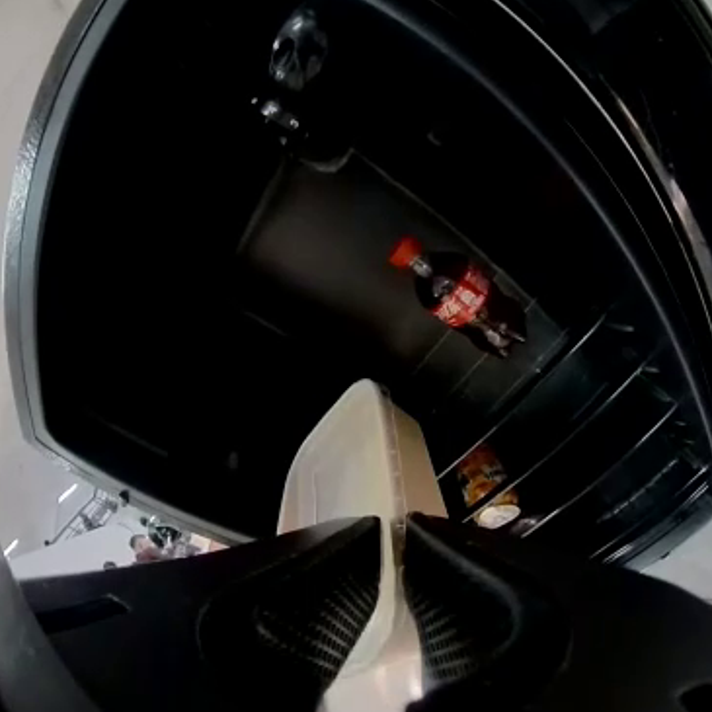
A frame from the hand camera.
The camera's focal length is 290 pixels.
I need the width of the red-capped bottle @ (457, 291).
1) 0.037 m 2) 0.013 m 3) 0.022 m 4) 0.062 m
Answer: 4
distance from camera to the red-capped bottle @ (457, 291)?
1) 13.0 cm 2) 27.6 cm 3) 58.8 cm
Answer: 2
